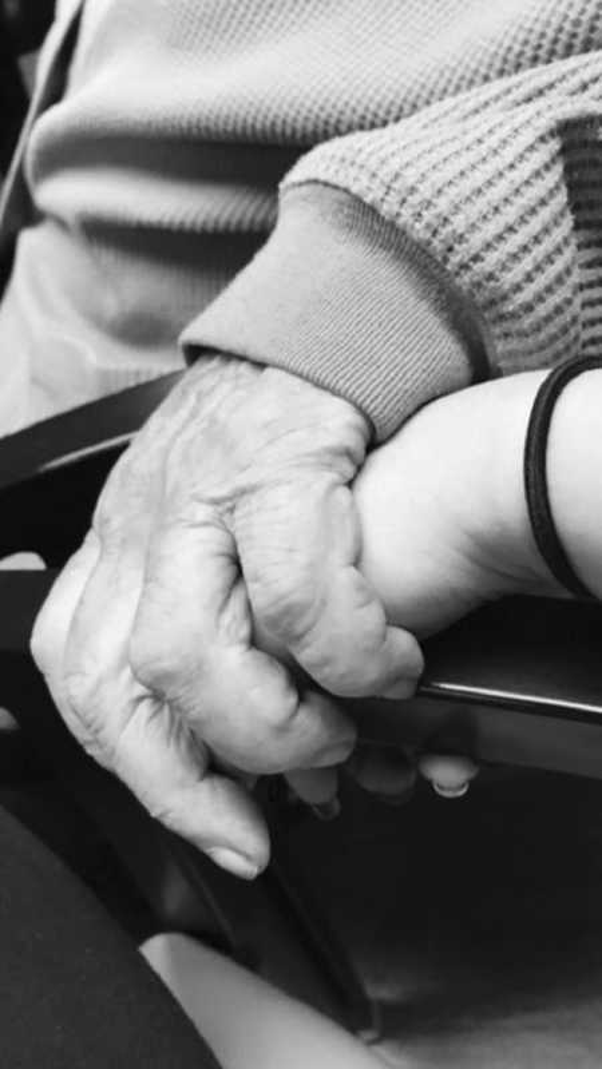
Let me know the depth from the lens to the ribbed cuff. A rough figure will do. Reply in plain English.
In camera coordinates, the ribbed cuff has a depth of 540 mm.
